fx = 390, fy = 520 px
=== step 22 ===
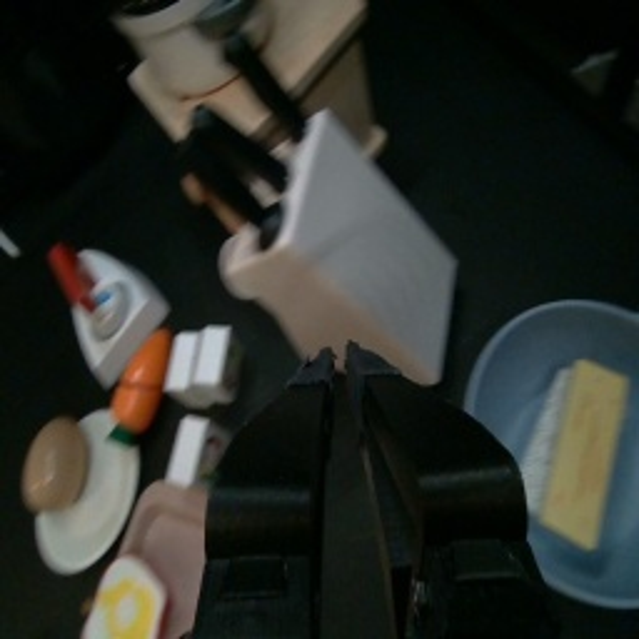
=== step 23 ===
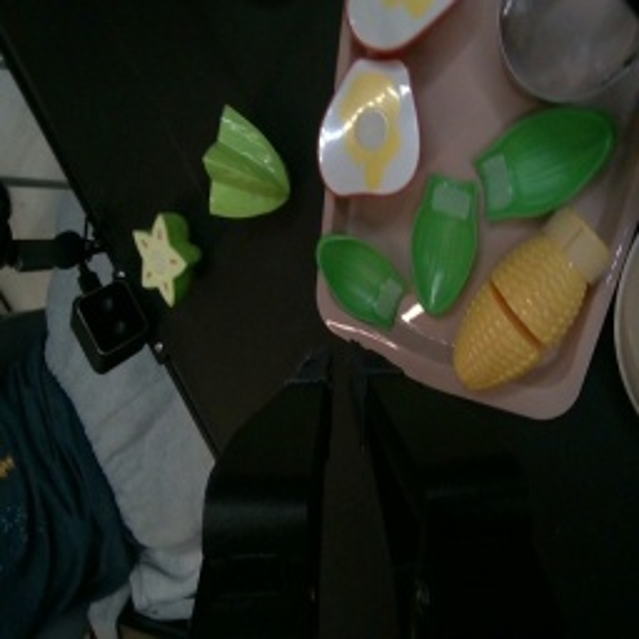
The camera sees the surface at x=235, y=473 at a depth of 8 cm.
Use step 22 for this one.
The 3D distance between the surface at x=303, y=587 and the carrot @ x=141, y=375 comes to 35 cm.
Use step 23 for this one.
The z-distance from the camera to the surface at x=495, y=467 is 7 cm.
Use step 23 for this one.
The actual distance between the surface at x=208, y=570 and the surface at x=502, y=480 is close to 6 cm.
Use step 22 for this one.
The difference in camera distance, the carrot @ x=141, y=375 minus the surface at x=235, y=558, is 31 cm.
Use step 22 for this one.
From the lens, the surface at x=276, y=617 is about 6 cm away.
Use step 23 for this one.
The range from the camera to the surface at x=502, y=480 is 7 cm.
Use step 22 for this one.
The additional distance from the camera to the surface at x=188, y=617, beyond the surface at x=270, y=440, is 23 cm.
